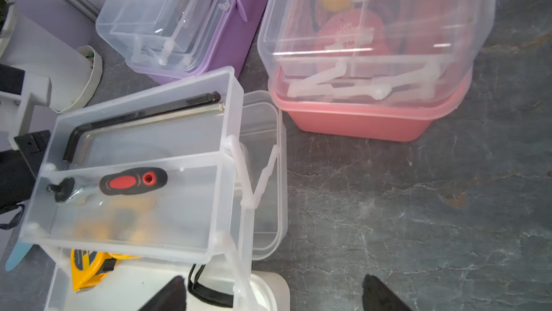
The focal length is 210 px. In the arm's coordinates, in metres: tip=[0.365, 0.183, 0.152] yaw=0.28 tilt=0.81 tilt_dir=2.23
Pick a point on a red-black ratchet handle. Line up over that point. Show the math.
Red-black ratchet handle: at (137, 180)
Where the gripper would land: (319, 261)
Gap right in the image ≈ -0.123 m
Gap up in the image ≈ 0.062 m
Image right, in the arm's axes = (cos(yaw), sin(yaw)) = (cos(0.28), sin(0.28)) = (0.961, 0.276)
Image up, in the arm's axes = (-sin(yaw), cos(yaw)) = (-0.276, 0.961)
Move = gap right × image right + gap up × image up = -0.123 × (0.961, 0.276) + 0.062 × (-0.276, 0.961) = (-0.135, 0.026) m
New position = tip + move = (0.365, 0.183) + (-0.135, 0.026) = (0.230, 0.209) m
Length of the move = √((-0.135)² + 0.026²) = 0.137 m
Already lined up (within 0.02 m)? 0.137 ≥ 0.02, so no
